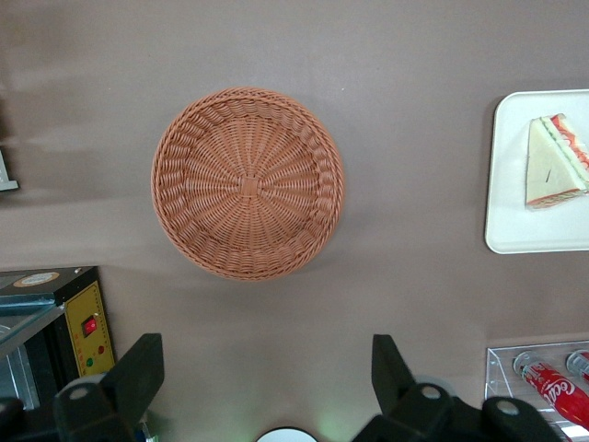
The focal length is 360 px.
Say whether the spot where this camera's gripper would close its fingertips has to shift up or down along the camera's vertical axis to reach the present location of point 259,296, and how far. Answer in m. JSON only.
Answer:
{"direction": "down", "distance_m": 0.074}

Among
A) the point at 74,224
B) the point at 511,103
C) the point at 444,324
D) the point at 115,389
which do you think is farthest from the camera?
the point at 444,324

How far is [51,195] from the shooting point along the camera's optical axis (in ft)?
1.938

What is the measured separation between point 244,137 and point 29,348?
442mm

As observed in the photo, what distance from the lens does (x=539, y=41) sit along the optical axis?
0.547 m

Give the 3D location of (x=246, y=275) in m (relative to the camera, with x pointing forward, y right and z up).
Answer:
(0.570, -0.081, -0.080)

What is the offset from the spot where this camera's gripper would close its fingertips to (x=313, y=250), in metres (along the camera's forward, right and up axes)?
(0.398, 0.038, 0.014)

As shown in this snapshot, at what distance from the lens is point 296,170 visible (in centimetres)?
57.6

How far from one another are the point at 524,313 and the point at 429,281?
0.628 feet

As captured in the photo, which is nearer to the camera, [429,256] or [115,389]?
[115,389]

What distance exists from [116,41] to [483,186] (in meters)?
0.628

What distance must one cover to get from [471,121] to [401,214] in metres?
0.185

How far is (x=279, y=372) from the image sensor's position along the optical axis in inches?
26.42

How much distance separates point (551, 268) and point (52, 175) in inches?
34.26

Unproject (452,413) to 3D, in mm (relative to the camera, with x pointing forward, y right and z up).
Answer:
(99, 43, -52)

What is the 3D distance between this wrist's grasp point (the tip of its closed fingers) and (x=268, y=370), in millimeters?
554

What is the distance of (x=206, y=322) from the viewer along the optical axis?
646 mm

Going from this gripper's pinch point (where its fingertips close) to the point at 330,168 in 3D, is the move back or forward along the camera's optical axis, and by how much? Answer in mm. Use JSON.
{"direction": "forward", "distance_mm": 380}

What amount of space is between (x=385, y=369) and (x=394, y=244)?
51.2cm

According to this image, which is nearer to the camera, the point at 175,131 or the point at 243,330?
the point at 175,131

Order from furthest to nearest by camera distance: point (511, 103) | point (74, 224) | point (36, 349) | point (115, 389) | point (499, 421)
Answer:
1. point (74, 224)
2. point (511, 103)
3. point (36, 349)
4. point (115, 389)
5. point (499, 421)

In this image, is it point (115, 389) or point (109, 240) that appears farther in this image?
point (109, 240)

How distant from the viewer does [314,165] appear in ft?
1.874

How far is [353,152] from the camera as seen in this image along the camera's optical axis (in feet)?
1.905

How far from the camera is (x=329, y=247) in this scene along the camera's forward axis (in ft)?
2.022

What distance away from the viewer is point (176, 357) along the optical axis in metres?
0.662

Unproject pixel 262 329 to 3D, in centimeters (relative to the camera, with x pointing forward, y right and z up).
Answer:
(65.0, -6.2, -18.8)
